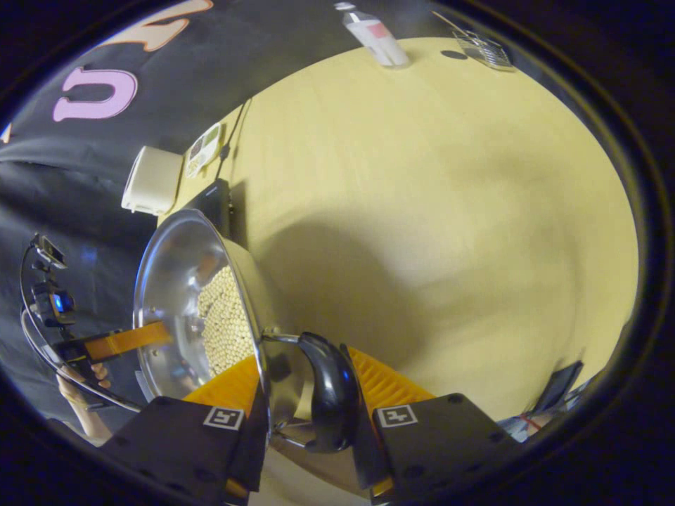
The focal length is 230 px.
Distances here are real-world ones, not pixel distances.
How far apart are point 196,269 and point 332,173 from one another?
0.617 feet

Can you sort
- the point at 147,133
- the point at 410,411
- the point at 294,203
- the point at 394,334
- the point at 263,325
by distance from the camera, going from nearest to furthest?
1. the point at 410,411
2. the point at 263,325
3. the point at 394,334
4. the point at 294,203
5. the point at 147,133

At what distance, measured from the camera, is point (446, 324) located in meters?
0.128

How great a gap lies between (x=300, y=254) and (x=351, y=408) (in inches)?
5.64

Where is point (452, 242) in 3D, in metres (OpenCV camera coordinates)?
(0.075, -0.008, 0.133)

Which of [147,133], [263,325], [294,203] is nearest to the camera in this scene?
[263,325]

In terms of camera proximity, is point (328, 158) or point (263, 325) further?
point (328, 158)

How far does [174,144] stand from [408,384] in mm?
651

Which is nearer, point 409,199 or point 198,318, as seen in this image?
point 409,199

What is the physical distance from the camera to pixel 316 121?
0.198 metres

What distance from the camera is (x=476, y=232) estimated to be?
124mm

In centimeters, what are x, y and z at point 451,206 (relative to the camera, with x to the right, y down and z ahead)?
(7.6, -3.4, 13.4)

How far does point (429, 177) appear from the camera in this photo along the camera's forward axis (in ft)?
0.467

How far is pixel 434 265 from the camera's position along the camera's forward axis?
138mm

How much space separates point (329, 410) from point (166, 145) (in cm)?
64.8

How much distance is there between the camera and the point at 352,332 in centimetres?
15.9

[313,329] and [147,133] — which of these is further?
[147,133]

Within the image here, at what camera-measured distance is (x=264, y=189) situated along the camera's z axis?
0.732 ft

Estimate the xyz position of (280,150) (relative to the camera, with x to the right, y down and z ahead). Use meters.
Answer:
(-0.059, -0.130, 0.219)

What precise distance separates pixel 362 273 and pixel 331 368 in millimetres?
87

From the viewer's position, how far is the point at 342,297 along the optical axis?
16.8 centimetres

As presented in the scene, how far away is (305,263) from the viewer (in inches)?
7.34

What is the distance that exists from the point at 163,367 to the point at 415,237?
12.53 inches
